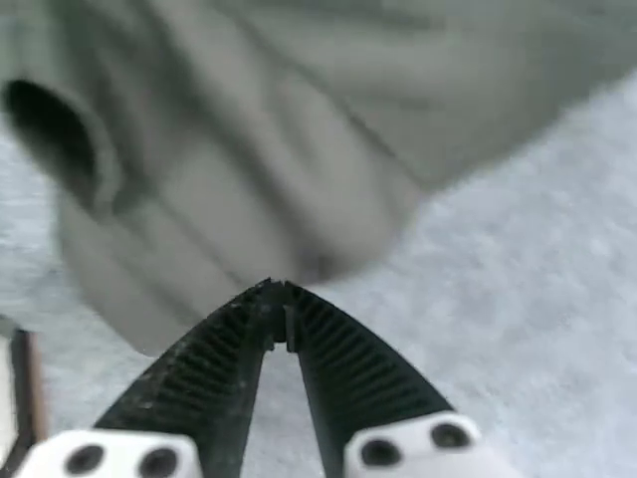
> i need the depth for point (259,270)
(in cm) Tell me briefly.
Maybe 16.1 centimetres.
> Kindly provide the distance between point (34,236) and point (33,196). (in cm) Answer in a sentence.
That's roughly 1.3 centimetres.
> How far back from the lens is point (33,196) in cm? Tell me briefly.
Close to 14.0 centimetres.
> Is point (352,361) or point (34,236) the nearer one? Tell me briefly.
Point (352,361), by the look of it.
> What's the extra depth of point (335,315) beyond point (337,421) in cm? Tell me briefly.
Something like 3.3 centimetres.
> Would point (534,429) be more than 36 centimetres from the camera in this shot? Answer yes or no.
no
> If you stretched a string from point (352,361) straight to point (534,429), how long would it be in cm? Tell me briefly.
About 17.2 centimetres.
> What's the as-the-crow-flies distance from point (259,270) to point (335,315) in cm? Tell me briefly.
Best guess: 5.1 centimetres.
